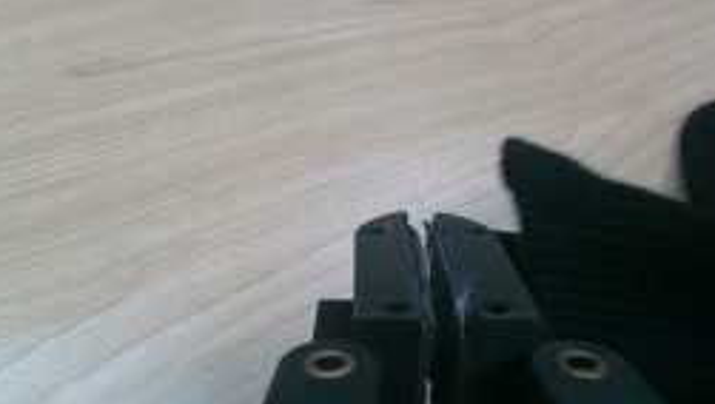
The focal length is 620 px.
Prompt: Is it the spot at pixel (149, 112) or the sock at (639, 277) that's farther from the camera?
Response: The spot at pixel (149, 112) is the more distant one.

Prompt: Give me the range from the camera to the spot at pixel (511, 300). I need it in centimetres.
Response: Around 7.9 cm.

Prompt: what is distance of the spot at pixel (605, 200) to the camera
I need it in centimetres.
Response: It's 11.6 cm away.

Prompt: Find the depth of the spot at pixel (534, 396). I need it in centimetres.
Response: It's about 6.9 cm away.

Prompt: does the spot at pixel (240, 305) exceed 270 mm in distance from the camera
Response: no

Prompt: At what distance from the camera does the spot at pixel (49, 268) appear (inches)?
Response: Maybe 6.5 in.

